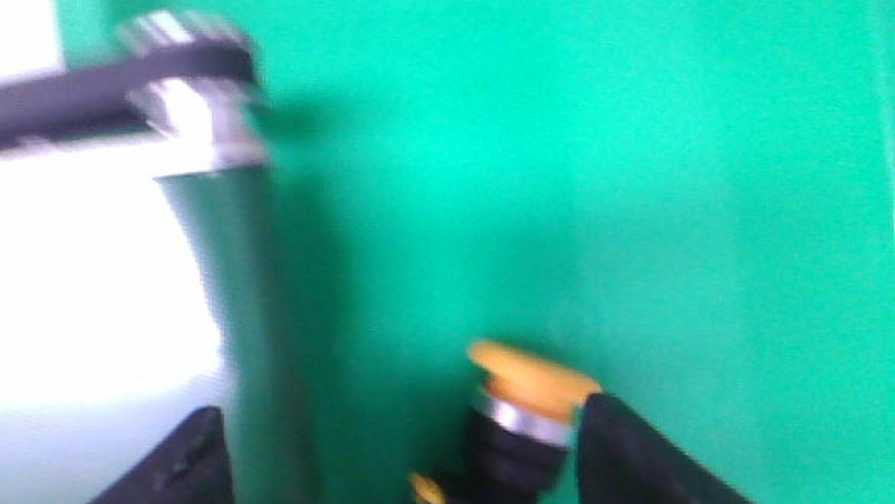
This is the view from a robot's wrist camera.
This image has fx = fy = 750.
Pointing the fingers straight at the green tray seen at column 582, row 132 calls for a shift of 55 millimeters to the right and 22 millimeters up.
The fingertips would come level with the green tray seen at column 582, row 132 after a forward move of 143 millimeters.
